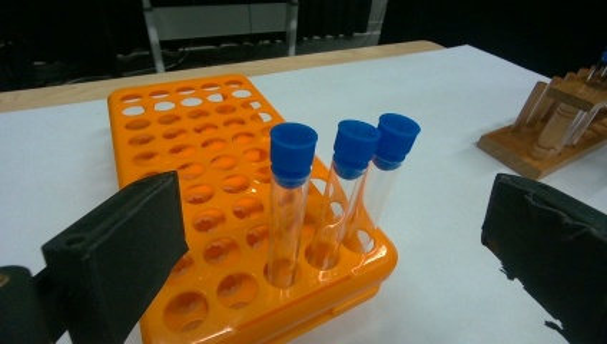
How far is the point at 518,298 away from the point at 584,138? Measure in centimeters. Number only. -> 25.9
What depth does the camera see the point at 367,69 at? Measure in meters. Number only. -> 0.481
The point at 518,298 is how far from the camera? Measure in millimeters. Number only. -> 204
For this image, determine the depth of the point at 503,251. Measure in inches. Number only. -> 3.1
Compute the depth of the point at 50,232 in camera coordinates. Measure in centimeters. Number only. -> 21.0
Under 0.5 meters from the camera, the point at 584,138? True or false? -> true
